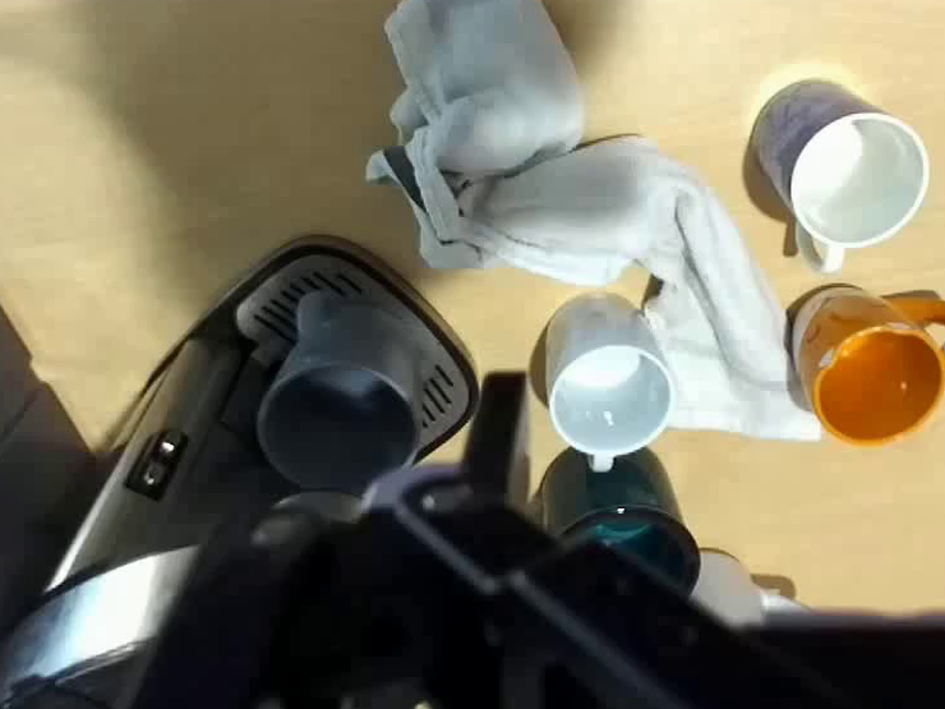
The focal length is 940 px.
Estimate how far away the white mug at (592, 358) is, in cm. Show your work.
True size ≈ 10.8 cm
Edge pixels: (565, 304), (638, 450)
Apparent size = √((638 - 565)² + (450 - 304)²) = 163 px
Distance = focal length · true size / apparent size = 940 · 10.8 / 163 = 62.3 cm
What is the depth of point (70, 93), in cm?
54.0
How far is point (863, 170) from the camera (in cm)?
56.6
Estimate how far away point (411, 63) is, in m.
0.527
